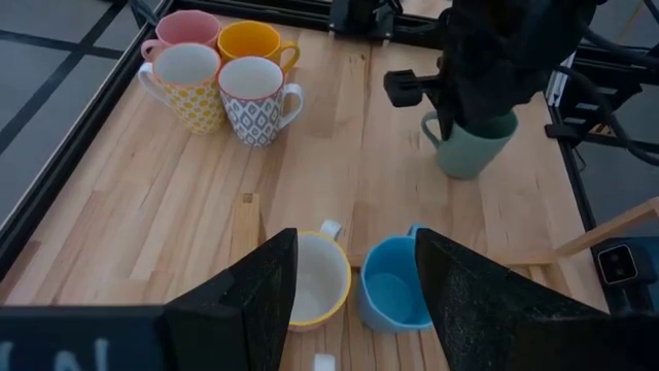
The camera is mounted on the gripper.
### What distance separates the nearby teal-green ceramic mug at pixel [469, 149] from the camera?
~0.442 metres

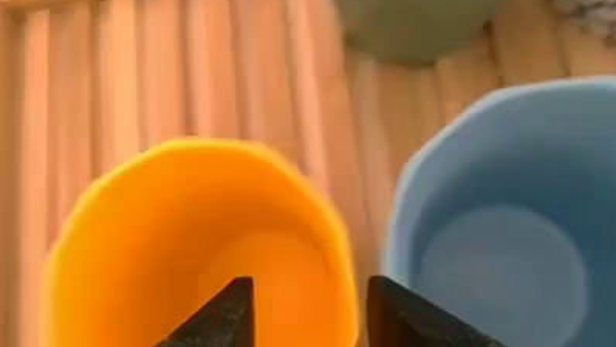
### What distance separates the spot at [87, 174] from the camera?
~0.249 metres

